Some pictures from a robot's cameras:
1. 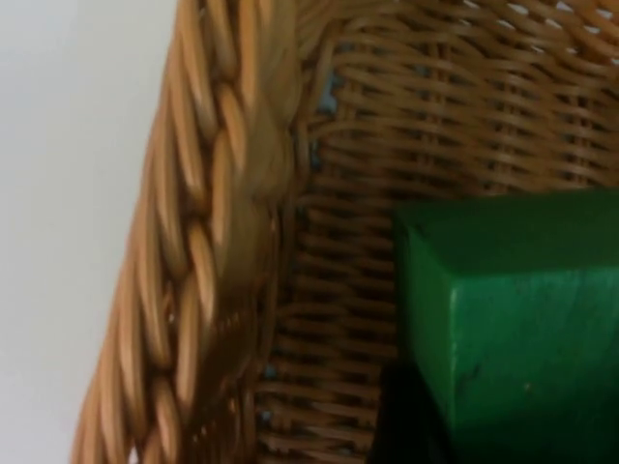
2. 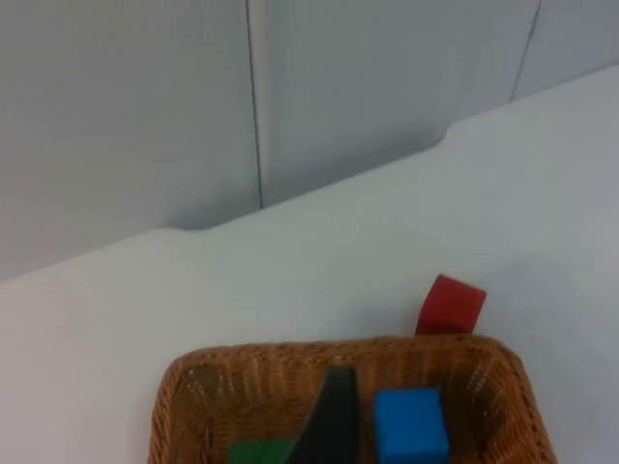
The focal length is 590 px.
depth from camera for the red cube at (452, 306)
546mm.

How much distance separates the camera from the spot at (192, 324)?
585mm.

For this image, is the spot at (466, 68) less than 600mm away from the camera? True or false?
False.

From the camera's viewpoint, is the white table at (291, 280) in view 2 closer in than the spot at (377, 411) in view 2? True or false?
False.

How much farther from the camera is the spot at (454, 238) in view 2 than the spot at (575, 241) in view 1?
577mm.

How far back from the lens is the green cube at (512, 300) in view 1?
87mm.

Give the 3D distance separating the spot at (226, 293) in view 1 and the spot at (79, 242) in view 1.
64mm.

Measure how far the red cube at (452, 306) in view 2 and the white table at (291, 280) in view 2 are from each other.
171mm.

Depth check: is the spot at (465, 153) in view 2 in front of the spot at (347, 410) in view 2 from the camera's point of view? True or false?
False.

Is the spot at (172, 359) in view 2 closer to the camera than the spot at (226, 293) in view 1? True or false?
False.

